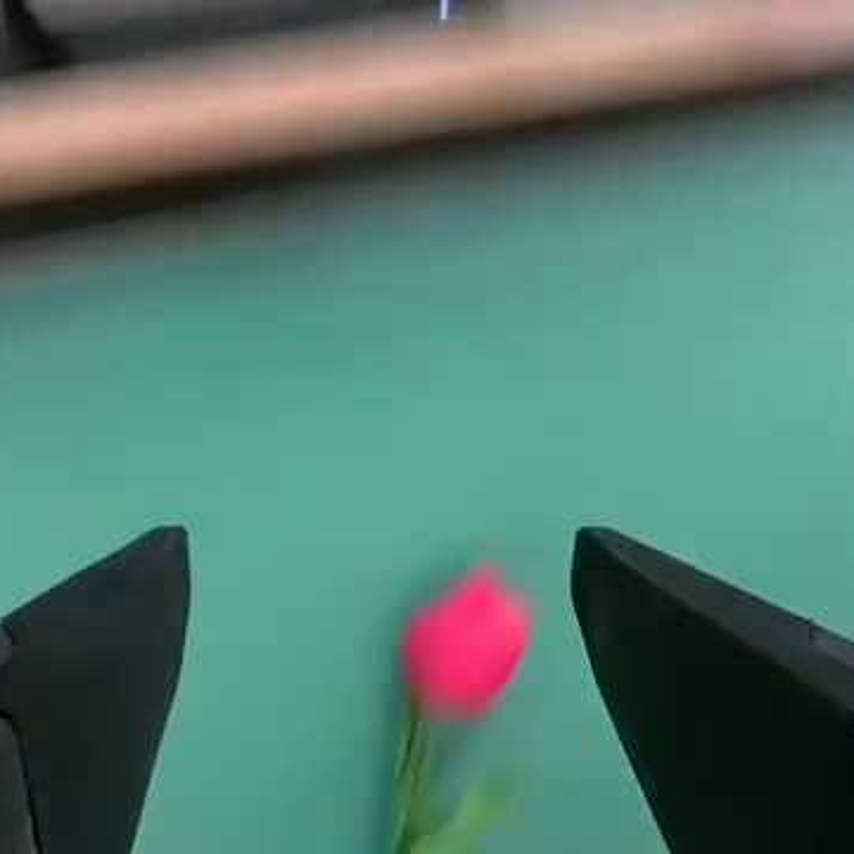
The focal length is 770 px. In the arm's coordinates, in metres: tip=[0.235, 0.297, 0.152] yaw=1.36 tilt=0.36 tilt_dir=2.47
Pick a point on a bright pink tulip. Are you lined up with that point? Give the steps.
Bright pink tulip: pixel (466, 636)
Going straight down, the gripper lands at: (277, 478)
Gap right in the picture ≈ 0.062 m
Gap up in the picture ≈ -0.053 m
Picture right, in the arm's axes = (cos(yaw), sin(yaw)) = (cos(1.36), sin(1.36)) = (0.209, 0.978)
Picture up, in the arm's axes = (-sin(yaw), cos(yaw)) = (-0.978, 0.209)
Move = gap right × picture right + gap up × picture up = 0.062 × (0.209, 0.978) + (-0.053) × (-0.978, 0.209) = (0.065, 0.050) m
Target = tip + move = (0.235, 0.297) + (0.065, 0.050) = (0.300, 0.347) m
Distance to move = √(0.065² + 0.050²) = 0.082 m
Lined up (within 0.02 m)? 0.082 ≥ 0.02, so no
